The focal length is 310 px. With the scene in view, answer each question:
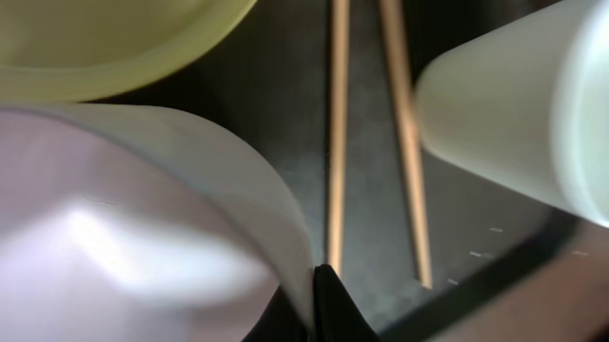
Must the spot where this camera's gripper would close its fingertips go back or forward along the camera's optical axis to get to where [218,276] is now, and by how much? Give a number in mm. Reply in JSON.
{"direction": "forward", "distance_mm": 26}

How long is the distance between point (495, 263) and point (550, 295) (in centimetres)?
6.5

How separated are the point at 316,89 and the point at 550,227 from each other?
0.605 ft

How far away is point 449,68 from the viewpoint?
0.13 metres

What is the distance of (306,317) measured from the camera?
0.221ft

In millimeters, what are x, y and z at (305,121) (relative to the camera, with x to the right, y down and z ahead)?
(0, -24, 145)

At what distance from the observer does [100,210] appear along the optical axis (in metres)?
0.11

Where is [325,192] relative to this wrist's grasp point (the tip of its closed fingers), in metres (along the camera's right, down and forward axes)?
(0.010, -0.023, 0.059)

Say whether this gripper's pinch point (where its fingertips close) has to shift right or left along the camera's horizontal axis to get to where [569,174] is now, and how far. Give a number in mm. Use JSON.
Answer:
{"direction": "right", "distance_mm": 69}

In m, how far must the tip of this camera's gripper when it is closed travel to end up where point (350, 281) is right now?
0.08

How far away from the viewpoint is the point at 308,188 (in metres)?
0.15

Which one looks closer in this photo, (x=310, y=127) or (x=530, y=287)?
(x=310, y=127)

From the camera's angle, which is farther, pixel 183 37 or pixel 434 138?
pixel 434 138

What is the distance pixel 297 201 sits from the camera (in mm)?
151

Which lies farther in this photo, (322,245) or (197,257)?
(322,245)

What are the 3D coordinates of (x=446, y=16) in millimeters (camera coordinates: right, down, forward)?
(69, -77, 151)

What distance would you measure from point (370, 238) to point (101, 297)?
0.12 meters

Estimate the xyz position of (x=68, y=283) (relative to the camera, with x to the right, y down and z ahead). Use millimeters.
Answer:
(-87, 41, 111)

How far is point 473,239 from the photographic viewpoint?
18.7cm

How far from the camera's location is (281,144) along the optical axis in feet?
0.47

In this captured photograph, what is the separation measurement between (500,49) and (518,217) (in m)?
0.13

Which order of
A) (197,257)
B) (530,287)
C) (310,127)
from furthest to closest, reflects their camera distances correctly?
(530,287)
(310,127)
(197,257)

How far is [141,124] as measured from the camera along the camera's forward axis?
0.09 metres

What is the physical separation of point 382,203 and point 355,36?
84mm

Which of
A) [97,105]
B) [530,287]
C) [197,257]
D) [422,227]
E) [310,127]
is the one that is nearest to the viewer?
[97,105]

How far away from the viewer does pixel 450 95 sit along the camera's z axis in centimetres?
12.6

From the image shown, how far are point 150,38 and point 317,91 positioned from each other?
0.07 m
